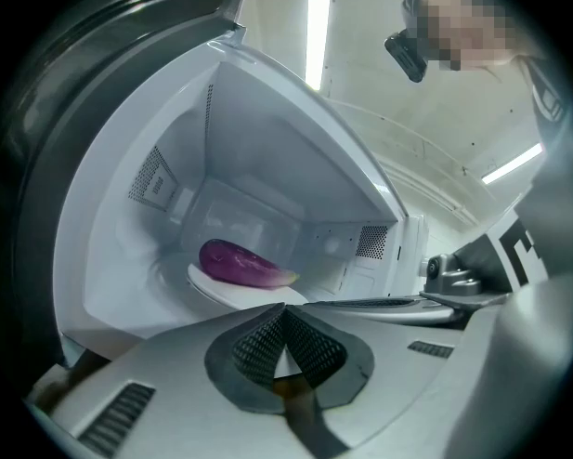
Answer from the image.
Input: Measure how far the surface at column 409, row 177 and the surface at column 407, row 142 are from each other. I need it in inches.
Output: Just about 27.3 inches.
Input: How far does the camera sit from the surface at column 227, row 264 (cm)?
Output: Looks like 14.1 centimetres.
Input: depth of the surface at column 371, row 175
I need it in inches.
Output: Looks like 5.3 inches.
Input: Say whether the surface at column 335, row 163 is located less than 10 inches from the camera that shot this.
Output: yep
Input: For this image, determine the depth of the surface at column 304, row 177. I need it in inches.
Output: I'd estimate 7.4 inches.
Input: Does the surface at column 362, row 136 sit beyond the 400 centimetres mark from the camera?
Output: nope
